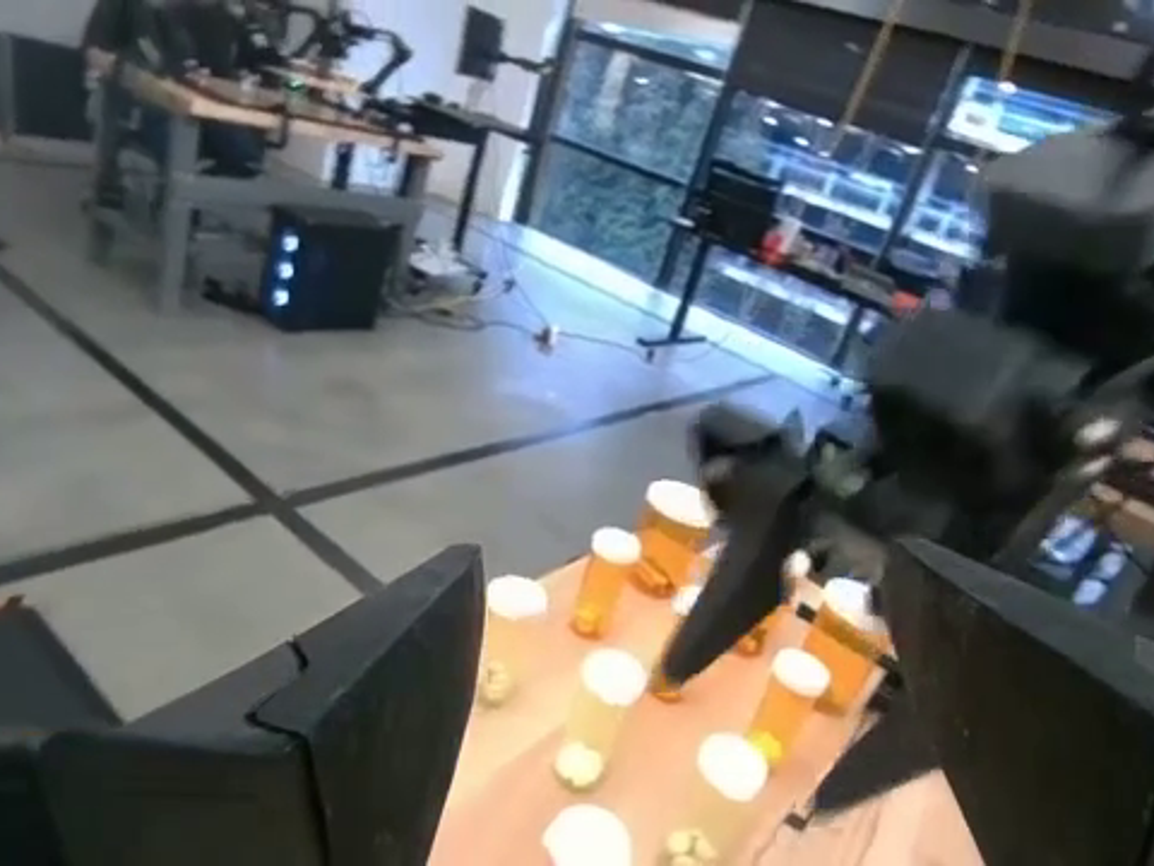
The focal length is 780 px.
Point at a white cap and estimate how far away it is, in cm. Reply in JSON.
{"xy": [611, 669], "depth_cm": 33.5}
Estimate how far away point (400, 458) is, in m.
2.689
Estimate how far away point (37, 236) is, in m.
3.468
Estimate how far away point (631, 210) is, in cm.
513.7
